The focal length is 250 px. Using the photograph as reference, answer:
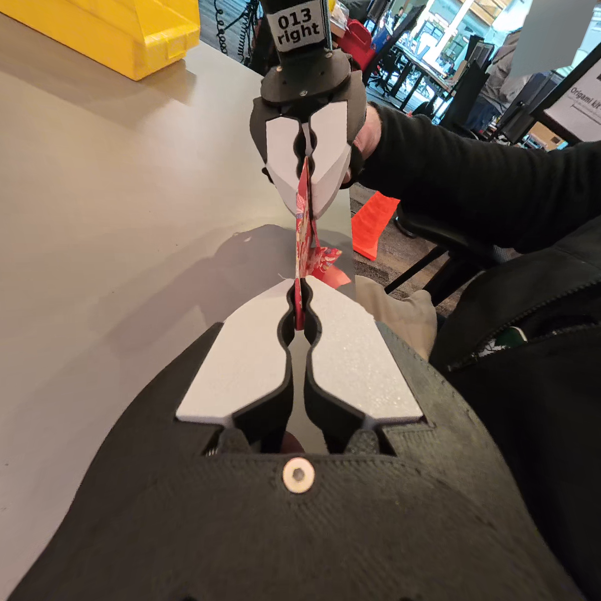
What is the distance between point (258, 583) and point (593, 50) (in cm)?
92.3

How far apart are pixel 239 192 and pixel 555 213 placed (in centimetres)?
39.6

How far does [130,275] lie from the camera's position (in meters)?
0.20

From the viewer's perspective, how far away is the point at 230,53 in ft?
8.31

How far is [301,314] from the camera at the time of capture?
0.400 feet

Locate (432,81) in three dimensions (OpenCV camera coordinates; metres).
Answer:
(2.196, -3.658, 4.207)

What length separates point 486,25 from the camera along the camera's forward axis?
14.090 ft

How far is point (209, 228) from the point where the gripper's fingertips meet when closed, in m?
0.17

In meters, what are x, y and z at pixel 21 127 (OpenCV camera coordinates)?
(-0.262, -0.163, 0.237)

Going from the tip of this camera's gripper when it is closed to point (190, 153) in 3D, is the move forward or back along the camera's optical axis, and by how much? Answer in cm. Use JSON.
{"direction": "forward", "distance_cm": 18.1}

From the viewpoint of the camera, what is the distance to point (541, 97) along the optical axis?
1.41 m

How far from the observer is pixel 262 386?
7.0 cm

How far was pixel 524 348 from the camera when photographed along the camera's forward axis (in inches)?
8.29

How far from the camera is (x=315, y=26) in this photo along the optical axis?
187 mm

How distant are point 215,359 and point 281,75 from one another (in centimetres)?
24.0

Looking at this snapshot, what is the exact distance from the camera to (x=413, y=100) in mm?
4738

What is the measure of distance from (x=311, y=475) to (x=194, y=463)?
0.077ft

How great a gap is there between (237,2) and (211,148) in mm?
4927

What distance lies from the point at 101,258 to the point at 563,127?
88.4 cm

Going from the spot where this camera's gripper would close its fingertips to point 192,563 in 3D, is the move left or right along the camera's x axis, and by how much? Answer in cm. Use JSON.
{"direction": "left", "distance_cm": 1.7}

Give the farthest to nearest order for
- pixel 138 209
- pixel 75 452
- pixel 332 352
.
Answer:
pixel 138 209
pixel 75 452
pixel 332 352

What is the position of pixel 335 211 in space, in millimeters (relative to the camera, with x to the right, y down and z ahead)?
(55, -140, 395)

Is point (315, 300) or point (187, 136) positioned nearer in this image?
point (315, 300)

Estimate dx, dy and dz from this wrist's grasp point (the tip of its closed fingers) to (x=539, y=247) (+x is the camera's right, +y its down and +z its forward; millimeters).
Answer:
(325, -61, 200)

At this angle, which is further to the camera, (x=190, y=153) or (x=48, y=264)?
(x=190, y=153)

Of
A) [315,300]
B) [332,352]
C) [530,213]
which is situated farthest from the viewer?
[530,213]

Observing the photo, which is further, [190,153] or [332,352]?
[190,153]
